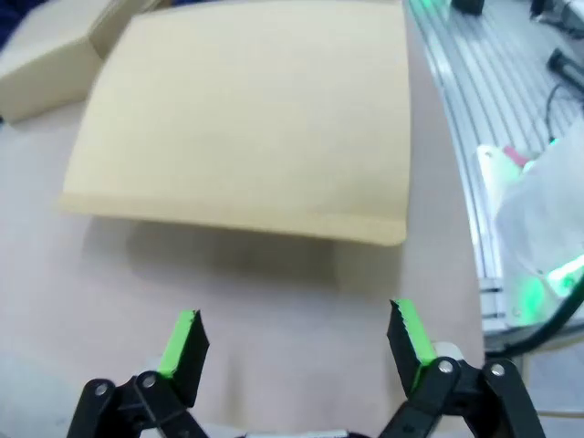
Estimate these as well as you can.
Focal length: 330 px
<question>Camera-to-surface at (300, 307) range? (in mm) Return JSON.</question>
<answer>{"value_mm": 199}</answer>
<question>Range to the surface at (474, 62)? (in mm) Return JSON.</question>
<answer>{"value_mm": 487}</answer>
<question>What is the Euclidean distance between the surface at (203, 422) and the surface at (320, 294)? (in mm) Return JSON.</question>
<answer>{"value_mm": 110}</answer>
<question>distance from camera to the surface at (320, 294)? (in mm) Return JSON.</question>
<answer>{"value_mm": 202}</answer>
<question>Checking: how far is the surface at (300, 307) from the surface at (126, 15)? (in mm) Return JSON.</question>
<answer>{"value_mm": 377}</answer>
